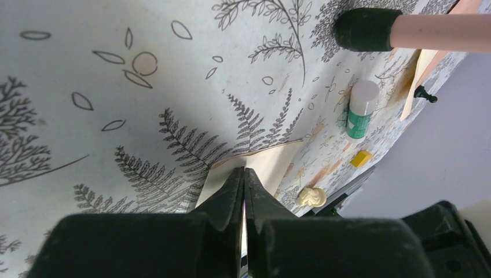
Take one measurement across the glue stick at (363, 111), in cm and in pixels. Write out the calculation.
Real size ≈ 1.7 cm
Edges: (349, 109), (371, 113)
Size in the image = sqrt((371 - 349)^2 + (113 - 109)^2) = 22 px
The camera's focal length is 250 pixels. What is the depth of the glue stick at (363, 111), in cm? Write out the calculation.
Distance from the camera = focal length * real size / size in the image = 250 * 1.7 / 22 = 19.3 cm
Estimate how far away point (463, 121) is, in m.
0.601
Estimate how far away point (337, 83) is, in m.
0.170
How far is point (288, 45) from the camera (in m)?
0.108
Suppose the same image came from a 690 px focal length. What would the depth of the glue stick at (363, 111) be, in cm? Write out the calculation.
Distance from the camera = focal length * real size / size in the image = 690 * 1.7 / 22 = 53.3 cm
